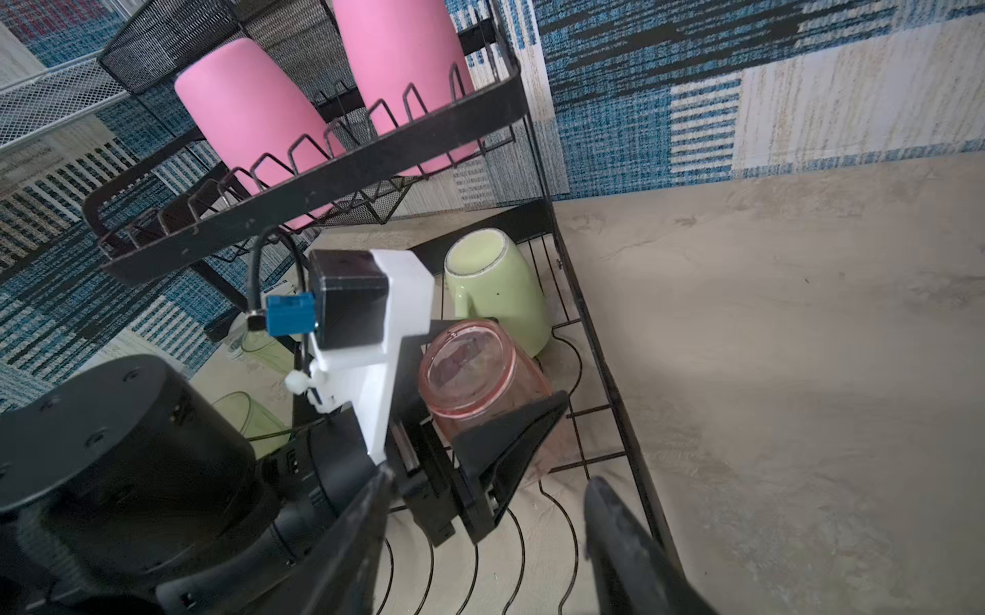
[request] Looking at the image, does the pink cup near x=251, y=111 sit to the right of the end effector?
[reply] no
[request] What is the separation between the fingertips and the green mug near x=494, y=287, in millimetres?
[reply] 199 millimetres from the fingertips.
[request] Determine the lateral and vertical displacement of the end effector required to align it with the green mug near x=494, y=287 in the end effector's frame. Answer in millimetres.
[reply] Move the gripper 4 millimetres to the right and 27 millimetres down.
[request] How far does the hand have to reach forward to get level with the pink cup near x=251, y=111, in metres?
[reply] It's 0.188 metres.
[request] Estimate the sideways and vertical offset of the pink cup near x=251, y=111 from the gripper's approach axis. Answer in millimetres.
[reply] In the gripper frame, pointing the fingers straight at the pink cup near x=251, y=111 calls for a shift of 155 millimetres to the left and 92 millimetres up.
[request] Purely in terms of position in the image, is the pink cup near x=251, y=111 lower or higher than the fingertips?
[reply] In the image, the pink cup near x=251, y=111 appears higher than the fingertips.
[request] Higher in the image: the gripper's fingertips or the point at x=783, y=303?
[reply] The point at x=783, y=303 is higher in the image.
